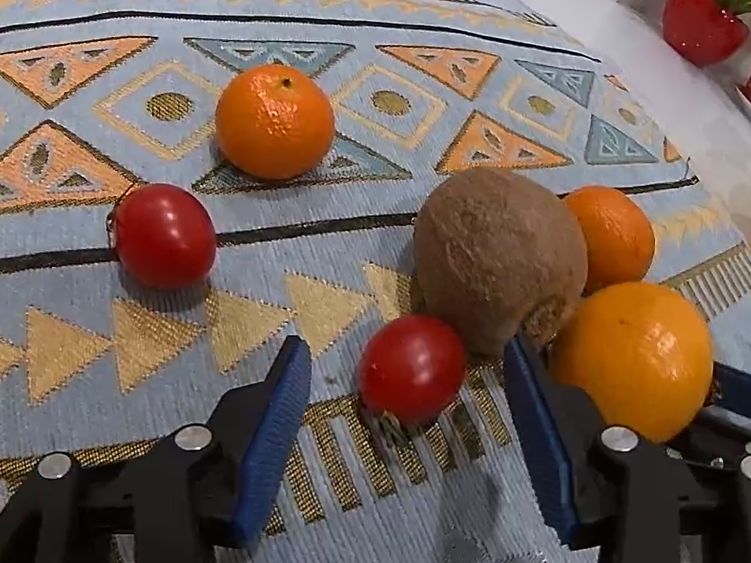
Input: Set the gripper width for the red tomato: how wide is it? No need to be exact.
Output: 0.03 m
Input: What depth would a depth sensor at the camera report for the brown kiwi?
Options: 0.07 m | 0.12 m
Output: 0.12 m
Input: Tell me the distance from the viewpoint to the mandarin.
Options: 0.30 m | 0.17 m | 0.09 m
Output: 0.17 m
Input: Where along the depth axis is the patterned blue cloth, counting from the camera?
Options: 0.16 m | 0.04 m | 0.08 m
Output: 0.08 m
